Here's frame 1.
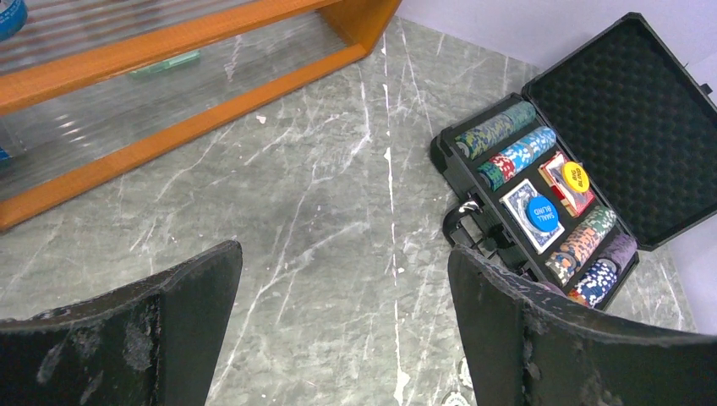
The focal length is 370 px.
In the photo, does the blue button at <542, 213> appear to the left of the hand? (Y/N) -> N
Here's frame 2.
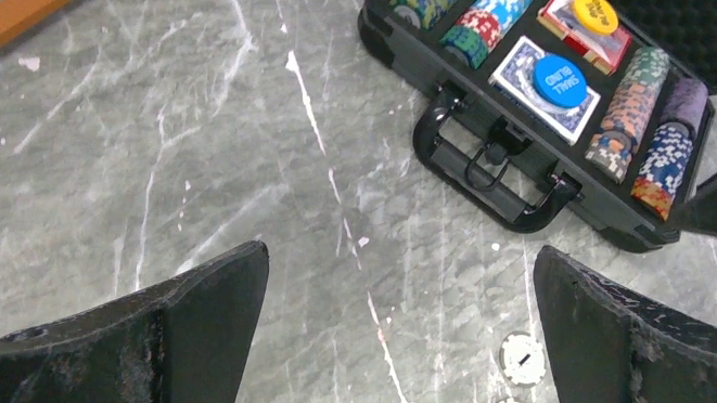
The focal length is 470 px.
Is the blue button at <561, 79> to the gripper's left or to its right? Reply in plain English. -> The blue button at <561, 79>? right.
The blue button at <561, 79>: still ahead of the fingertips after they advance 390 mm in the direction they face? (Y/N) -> N
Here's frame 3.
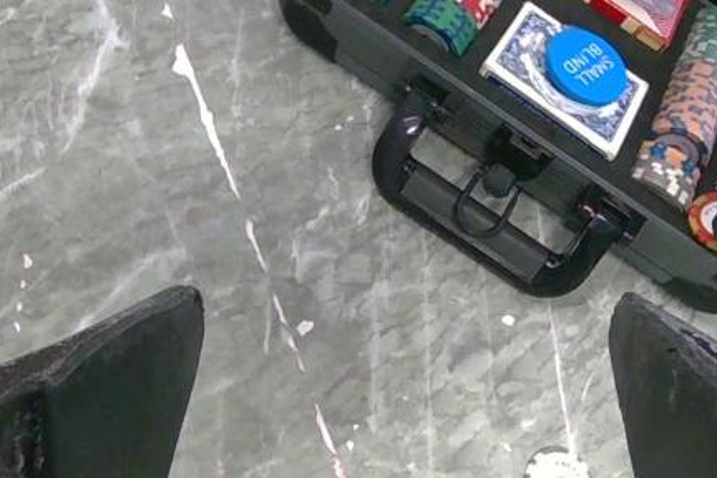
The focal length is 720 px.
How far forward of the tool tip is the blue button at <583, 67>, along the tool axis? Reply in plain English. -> 236 mm more.
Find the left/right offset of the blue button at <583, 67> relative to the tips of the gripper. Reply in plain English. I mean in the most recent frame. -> Approximately 88 mm to the right.
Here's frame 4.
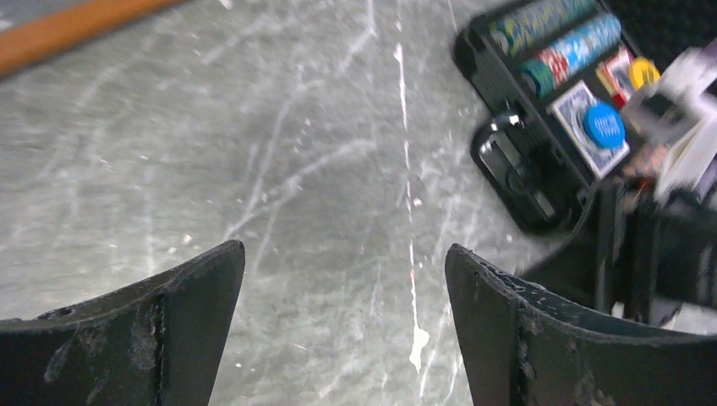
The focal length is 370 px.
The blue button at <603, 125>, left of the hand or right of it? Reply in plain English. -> Right, I think.
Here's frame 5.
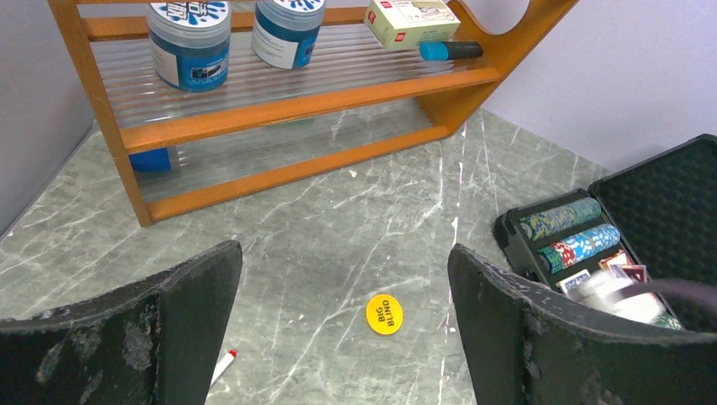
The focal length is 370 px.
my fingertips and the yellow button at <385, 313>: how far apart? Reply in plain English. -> It's 337 mm.
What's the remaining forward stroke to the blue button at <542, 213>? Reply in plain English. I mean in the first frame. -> Around 220 mm forward.
